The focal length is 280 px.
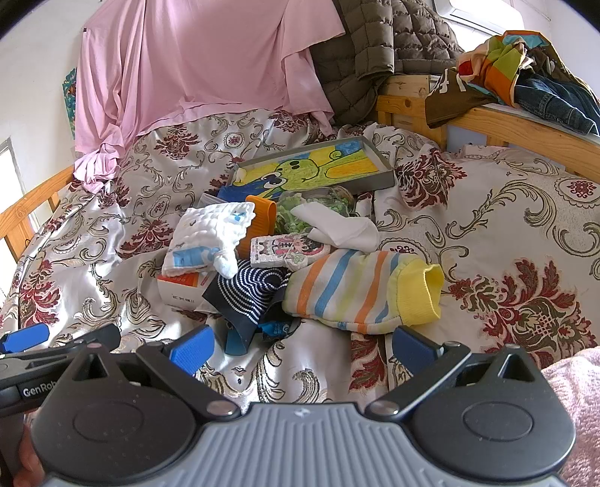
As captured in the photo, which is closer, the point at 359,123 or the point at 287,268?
the point at 287,268

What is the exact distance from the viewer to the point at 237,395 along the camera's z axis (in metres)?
0.24

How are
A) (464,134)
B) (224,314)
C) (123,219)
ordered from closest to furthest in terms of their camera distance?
(224,314) < (464,134) < (123,219)

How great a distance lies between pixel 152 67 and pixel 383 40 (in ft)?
3.08

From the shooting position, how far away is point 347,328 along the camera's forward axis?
27.1cm

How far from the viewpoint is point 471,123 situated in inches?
18.01

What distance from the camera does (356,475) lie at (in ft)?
0.11

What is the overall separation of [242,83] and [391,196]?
923 mm

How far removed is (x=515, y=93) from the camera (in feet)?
1.08

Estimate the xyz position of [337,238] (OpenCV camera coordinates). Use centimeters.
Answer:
(4.0, -2.6, 33.1)

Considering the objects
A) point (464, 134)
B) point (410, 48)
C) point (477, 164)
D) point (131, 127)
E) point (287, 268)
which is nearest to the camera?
point (287, 268)

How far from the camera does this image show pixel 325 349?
0.864ft

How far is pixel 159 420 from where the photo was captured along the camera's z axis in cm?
4.4

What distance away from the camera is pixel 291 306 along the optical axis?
0.992 feet

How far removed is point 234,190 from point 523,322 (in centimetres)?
62.1

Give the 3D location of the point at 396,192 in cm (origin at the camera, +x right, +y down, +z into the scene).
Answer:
(16.4, -12.1, 46.9)

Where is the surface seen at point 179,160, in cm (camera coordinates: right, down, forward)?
(-36.3, -29.0, 71.5)

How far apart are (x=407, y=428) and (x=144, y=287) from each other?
1.326 feet

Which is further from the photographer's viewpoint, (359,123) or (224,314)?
(359,123)

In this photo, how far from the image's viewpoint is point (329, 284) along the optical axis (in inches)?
11.89

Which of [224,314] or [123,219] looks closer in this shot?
[224,314]

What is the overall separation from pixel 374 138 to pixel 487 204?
1.339 ft

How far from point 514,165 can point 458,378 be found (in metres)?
0.40
